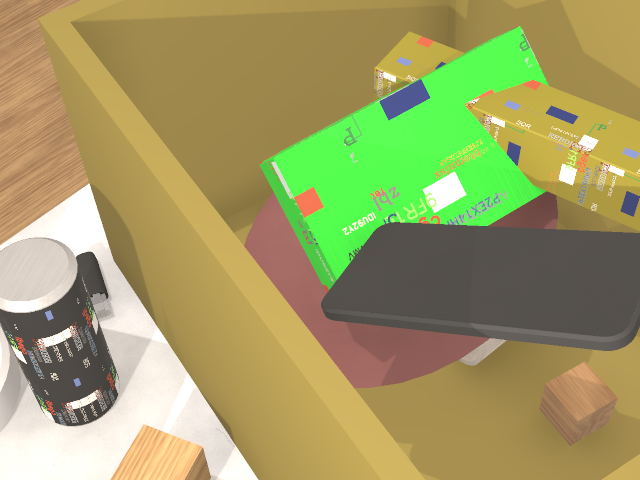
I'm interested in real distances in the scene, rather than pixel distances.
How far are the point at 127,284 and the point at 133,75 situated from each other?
172 millimetres

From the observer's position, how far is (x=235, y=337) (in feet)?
1.668

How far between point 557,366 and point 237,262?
295mm

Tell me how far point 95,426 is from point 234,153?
8.23 inches

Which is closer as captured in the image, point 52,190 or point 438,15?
point 438,15

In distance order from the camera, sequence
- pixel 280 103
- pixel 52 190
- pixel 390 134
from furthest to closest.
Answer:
pixel 52 190 > pixel 280 103 > pixel 390 134

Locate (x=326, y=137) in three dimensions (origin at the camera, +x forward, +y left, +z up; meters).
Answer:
(0.565, -0.004, 0.056)

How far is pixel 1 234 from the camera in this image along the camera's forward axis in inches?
68.82

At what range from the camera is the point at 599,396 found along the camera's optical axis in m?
0.627

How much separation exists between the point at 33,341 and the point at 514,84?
311 mm

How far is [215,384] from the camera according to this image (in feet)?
2.025

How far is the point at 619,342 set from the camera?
43.8 cm

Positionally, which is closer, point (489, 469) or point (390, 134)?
point (390, 134)

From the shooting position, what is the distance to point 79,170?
6.023 ft

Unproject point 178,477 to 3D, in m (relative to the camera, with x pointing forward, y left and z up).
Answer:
(0.597, 0.082, -0.137)

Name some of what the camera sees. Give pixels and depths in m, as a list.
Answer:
- plug (94, 283): 0.724 m
- phone (495, 284): 0.493 m

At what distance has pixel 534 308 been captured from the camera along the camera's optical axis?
0.469 m

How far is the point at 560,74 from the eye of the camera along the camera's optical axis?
2.207 ft
